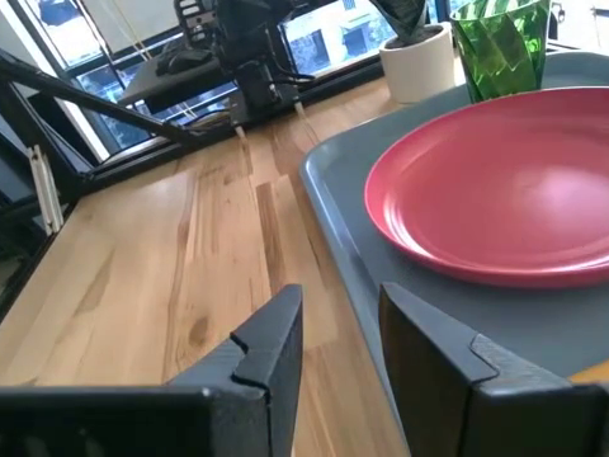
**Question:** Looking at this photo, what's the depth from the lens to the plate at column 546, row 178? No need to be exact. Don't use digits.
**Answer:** Thirty-three centimetres

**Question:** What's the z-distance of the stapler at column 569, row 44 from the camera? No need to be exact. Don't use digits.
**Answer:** Not in view

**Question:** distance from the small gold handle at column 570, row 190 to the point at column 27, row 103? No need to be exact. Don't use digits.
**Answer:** Not in view

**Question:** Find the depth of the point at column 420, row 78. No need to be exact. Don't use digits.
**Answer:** Fifty-five centimetres

